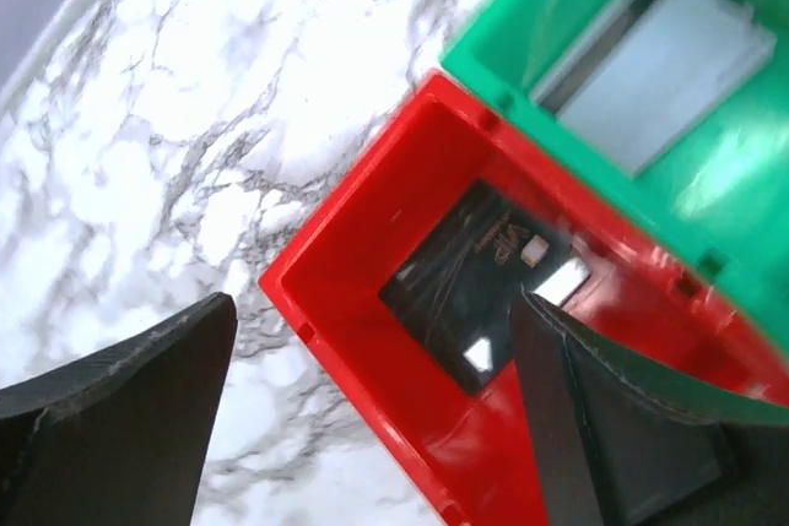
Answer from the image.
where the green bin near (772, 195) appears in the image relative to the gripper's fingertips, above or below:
Above.
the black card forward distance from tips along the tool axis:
86 millimeters.
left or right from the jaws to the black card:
Right.
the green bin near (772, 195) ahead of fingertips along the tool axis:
78 millimeters.
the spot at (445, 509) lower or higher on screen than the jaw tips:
Lower.
